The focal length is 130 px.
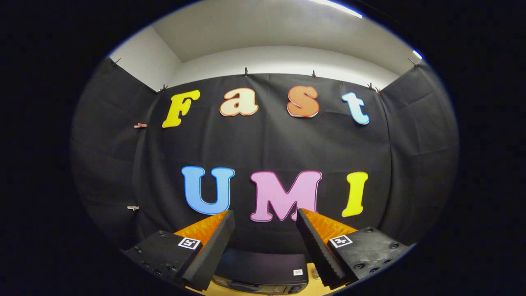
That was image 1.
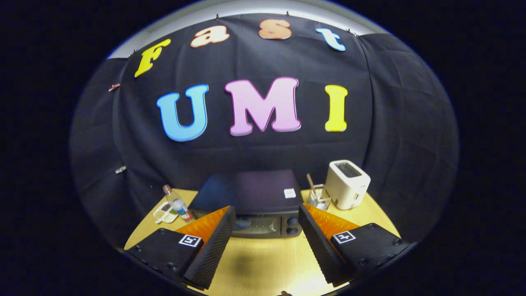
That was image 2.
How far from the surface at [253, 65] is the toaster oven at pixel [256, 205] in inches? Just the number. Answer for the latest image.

27.4

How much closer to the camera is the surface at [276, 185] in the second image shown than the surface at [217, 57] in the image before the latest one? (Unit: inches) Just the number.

26.3

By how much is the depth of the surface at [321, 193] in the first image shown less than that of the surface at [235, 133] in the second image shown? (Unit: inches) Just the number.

4.1

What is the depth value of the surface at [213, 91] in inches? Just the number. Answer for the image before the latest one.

26.8

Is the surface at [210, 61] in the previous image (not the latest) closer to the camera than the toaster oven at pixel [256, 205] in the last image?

No.

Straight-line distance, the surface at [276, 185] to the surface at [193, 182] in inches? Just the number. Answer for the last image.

23.9

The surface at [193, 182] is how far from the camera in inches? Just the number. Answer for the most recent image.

28.8

